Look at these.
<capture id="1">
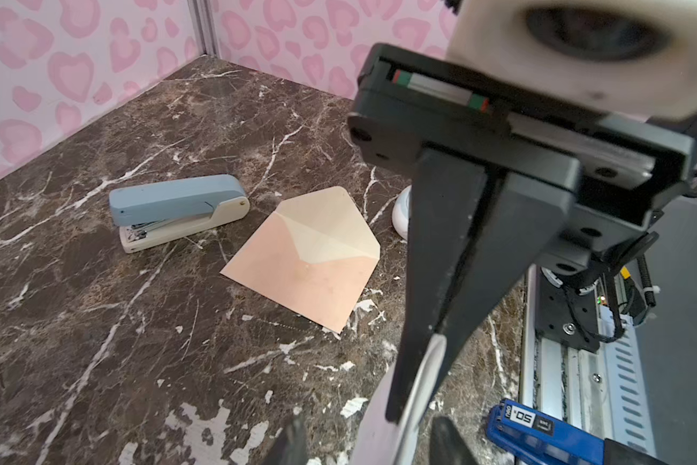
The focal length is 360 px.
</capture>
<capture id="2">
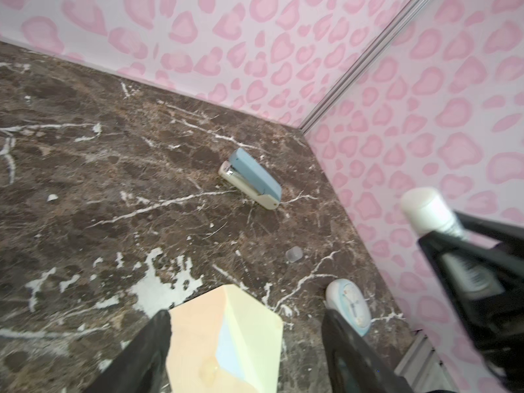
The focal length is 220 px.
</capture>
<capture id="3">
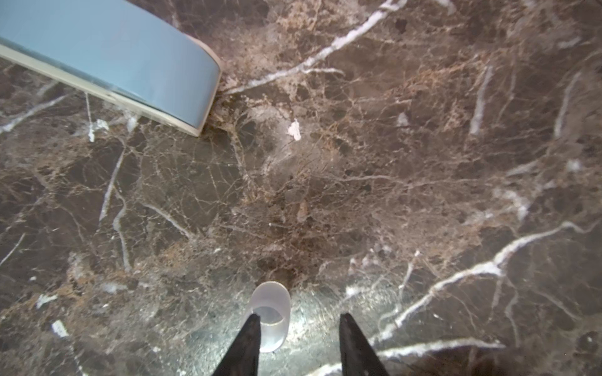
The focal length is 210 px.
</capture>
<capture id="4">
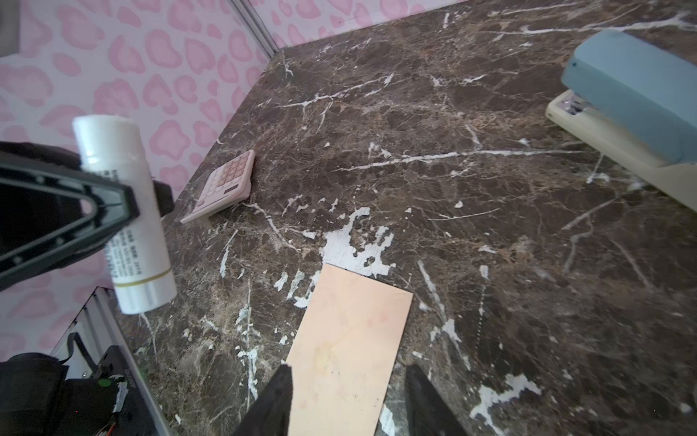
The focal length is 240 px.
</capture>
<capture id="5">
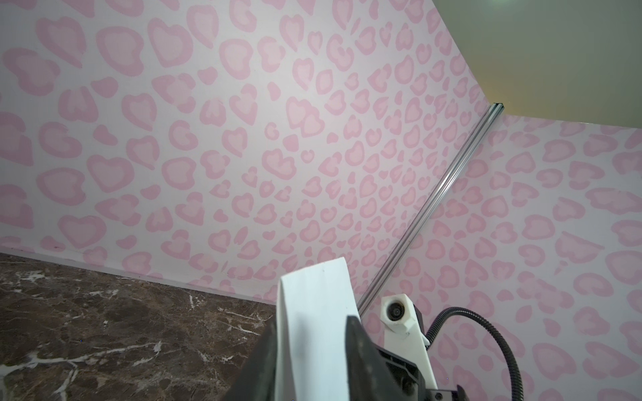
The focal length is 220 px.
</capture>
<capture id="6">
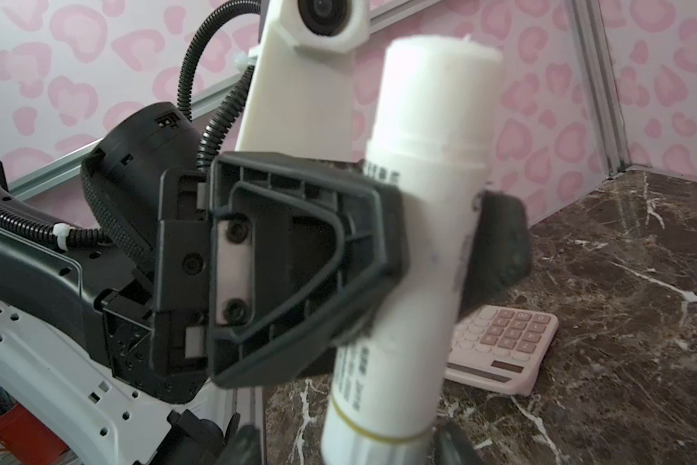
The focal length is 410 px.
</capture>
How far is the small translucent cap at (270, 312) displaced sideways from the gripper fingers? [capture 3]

left: 0.013 m

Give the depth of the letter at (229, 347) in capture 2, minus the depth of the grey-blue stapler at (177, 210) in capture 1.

-0.115 m

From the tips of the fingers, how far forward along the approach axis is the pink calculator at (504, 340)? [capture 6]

~0.278 m

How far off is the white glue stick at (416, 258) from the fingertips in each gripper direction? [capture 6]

right: 0.015 m, up: 0.040 m and forward: 0.001 m

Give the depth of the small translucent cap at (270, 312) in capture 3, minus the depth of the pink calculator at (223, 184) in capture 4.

-0.340 m

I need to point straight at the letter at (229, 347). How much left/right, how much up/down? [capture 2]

left: 0.021 m and down: 0.232 m

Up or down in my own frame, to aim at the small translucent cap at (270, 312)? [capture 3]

down

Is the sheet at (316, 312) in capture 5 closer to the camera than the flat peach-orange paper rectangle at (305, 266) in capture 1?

yes

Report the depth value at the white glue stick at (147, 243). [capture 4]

~0.124 m

